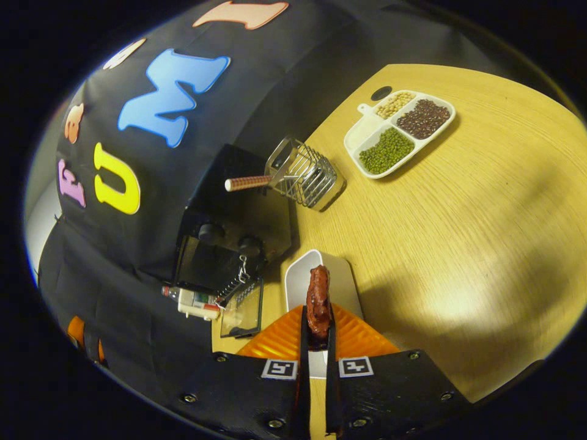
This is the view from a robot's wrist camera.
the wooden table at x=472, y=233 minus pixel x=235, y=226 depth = -16.7 cm
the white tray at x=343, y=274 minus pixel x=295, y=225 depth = -17.0 cm
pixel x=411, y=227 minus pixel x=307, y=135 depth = -32.7 cm
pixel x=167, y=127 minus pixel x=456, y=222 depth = 30.9 cm
